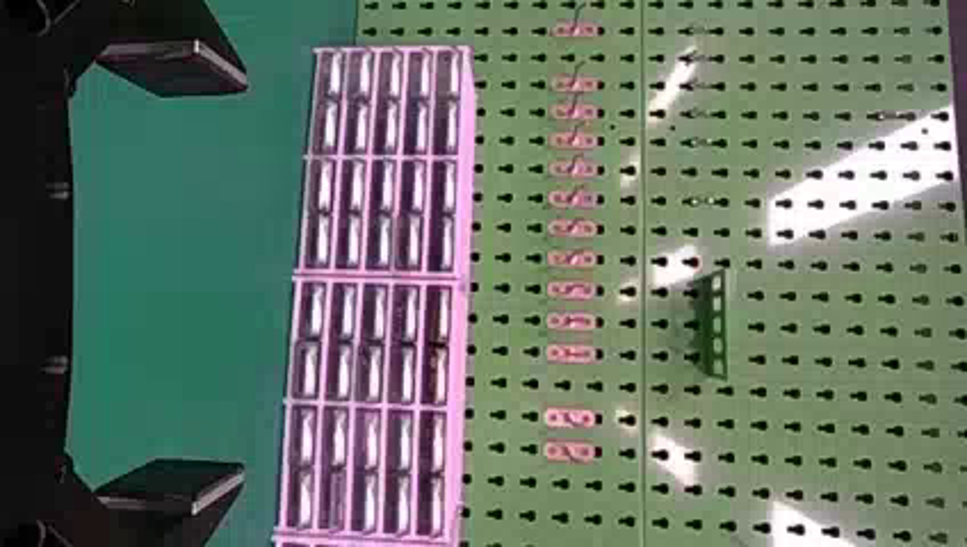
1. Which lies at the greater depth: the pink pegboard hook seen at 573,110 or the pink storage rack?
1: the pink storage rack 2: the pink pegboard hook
2
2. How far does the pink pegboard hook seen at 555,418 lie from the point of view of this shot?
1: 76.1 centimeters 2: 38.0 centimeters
1
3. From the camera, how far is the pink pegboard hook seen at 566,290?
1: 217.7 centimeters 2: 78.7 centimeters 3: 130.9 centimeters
2
